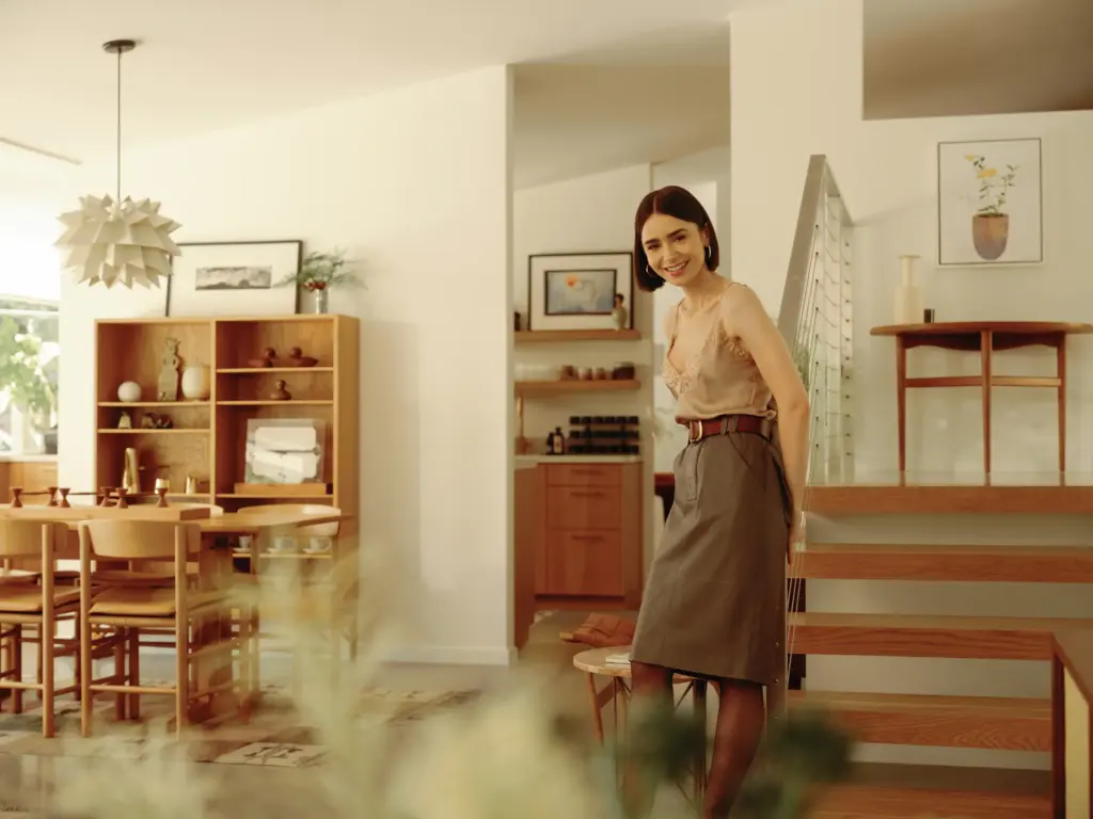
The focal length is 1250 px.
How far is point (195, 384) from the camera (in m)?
6.84
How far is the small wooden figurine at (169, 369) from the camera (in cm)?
693.8
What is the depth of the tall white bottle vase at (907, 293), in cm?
568.8
